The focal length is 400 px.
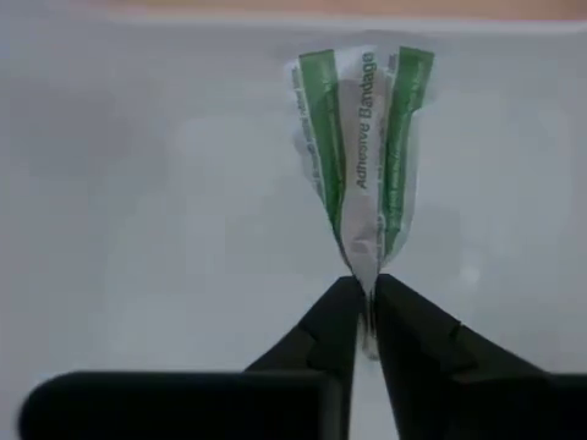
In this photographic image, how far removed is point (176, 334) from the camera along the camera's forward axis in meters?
0.153

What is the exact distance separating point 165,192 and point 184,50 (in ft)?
0.165

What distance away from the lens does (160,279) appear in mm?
152

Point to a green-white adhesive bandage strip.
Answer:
(362, 147)

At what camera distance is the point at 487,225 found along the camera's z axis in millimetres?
138

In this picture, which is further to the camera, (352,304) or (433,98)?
(433,98)

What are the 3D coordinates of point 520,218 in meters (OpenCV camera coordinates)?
(0.082, -0.001, 0.137)

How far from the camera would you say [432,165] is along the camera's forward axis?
0.138 meters

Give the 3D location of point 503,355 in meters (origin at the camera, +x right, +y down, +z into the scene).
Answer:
(0.033, 0.021, 0.060)

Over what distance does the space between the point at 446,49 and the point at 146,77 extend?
0.106m

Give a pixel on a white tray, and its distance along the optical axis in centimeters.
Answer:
(115, 183), 15.1 centimeters

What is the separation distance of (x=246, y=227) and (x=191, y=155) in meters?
0.032

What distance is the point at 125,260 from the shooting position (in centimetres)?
15.3

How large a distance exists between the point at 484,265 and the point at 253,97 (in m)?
0.103

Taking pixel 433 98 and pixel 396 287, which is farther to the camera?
pixel 433 98

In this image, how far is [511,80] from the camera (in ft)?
0.439

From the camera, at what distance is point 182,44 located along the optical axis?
0.142 m

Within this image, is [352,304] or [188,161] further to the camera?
[188,161]

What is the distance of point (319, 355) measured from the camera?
6.2cm
